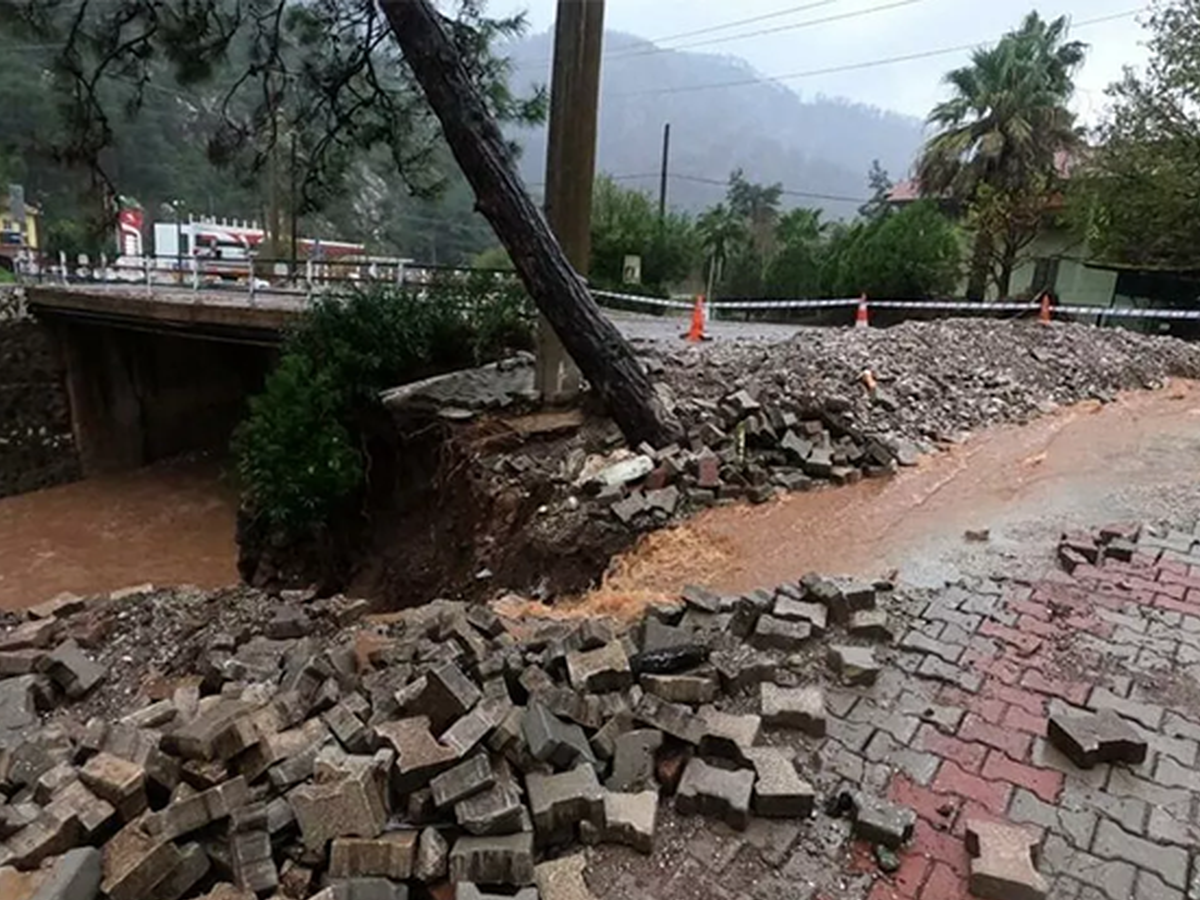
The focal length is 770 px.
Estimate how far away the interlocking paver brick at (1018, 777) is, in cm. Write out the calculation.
Edges: (972, 756), (1064, 777)
Actual span ≈ 29.1 cm
Apparent span = √((1064 - 972)² + (777 - 756)²) = 94 px
Distance from the camera = focal length · actual span / apparent span = 770 · 29.1 / 94 = 238.4 cm
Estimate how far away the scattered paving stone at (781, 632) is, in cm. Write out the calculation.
Edges: (753, 629), (811, 639)
Actual span ≈ 23.3 cm
Apparent span = √((811 - 753)² + (639 - 629)²) = 59 px
Distance from the camera = focal length · actual span / apparent span = 770 · 23.3 / 59 = 304.1 cm
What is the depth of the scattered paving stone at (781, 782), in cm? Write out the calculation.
Edges: (780, 748), (780, 818)
Actual span ≈ 20.0 cm
Apparent span = 818 - 748 = 70 px
Distance from the camera = focal length · actual span / apparent span = 770 · 20.0 / 70 = 220.0 cm
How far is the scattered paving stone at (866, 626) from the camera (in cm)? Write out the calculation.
Edges: (846, 630), (890, 630)
Actual span ≈ 18.0 cm
Apparent span = 890 - 846 = 44 px
Distance from the camera = focal length · actual span / apparent span = 770 · 18.0 / 44 = 315.0 cm
